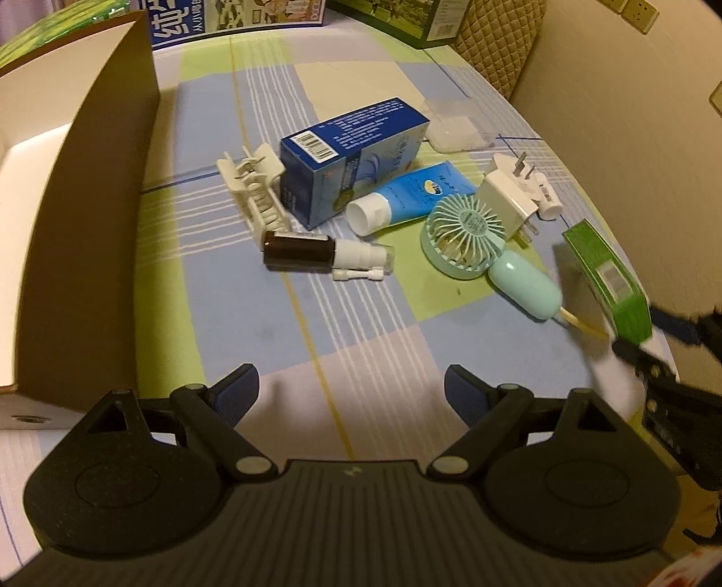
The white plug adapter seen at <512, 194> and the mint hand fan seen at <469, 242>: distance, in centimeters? 7.5
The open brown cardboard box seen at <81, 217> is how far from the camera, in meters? 0.122
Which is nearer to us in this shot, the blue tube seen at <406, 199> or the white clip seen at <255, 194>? white clip
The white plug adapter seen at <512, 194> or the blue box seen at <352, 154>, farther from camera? white plug adapter
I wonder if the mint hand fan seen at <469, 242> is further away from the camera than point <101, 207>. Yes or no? Yes.
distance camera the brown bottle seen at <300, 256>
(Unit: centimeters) 22.2
